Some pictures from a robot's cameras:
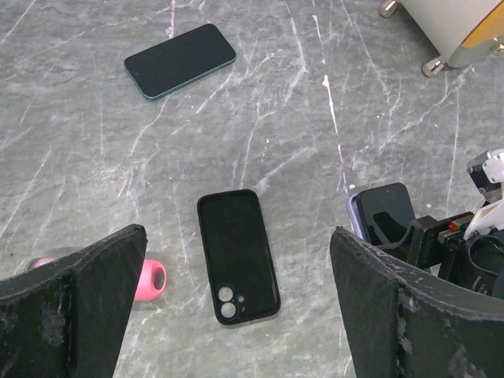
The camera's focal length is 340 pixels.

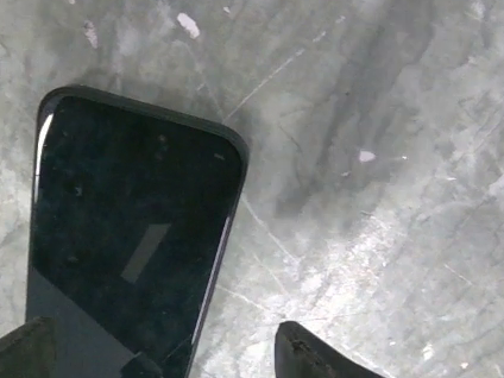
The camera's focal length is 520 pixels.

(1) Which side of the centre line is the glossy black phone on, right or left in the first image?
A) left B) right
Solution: B
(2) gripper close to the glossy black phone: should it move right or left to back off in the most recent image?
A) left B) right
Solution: B
